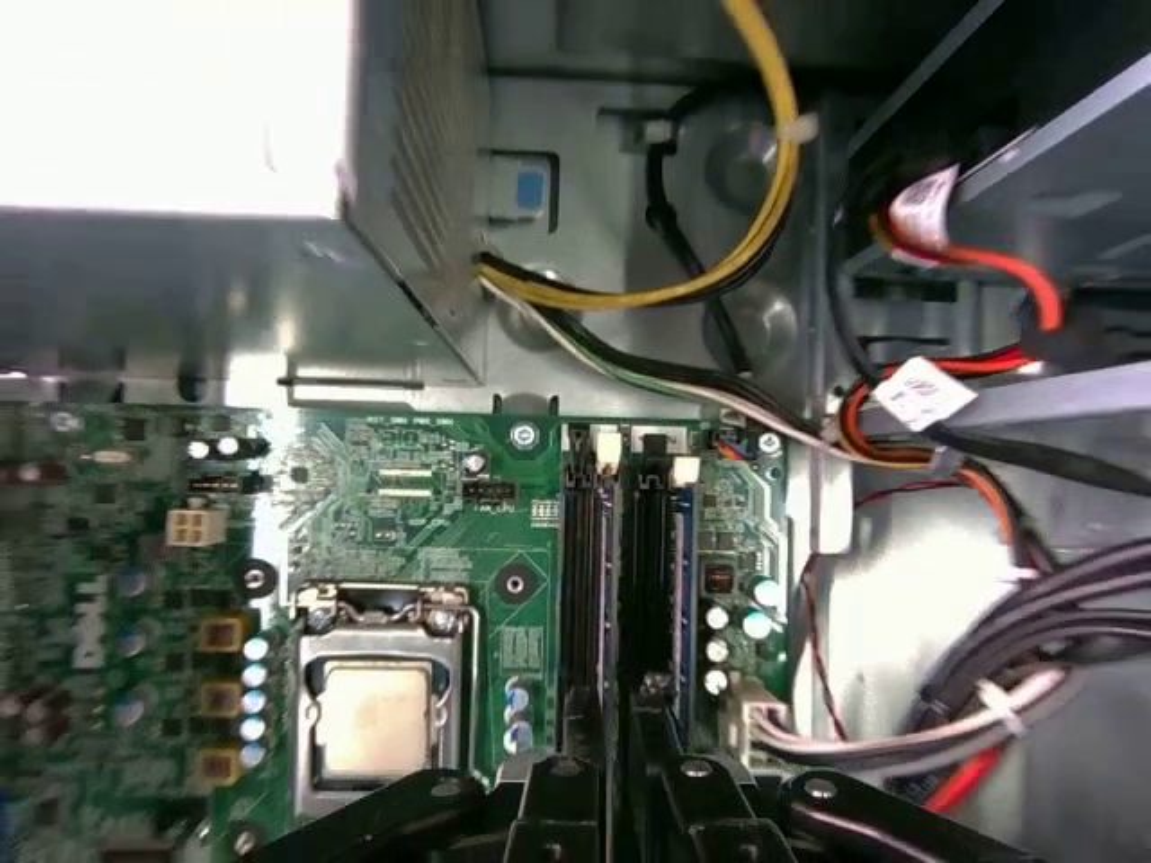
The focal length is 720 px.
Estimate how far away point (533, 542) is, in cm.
20.9
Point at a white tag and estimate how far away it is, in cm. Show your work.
Position in the image: (921, 389)
Edges: (897, 368), (947, 418)
Apparent size = √((947 − 897)² + (418 − 368)²) = 71 px
Real size ≈ 1.5 cm
Depth = focal length × real size / apparent size = 720 × 1.5 / 71 = 15.2 cm
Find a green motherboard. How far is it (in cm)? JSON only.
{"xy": [416, 495], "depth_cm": 20.8}
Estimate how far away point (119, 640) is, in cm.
20.2
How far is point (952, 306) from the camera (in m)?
0.221
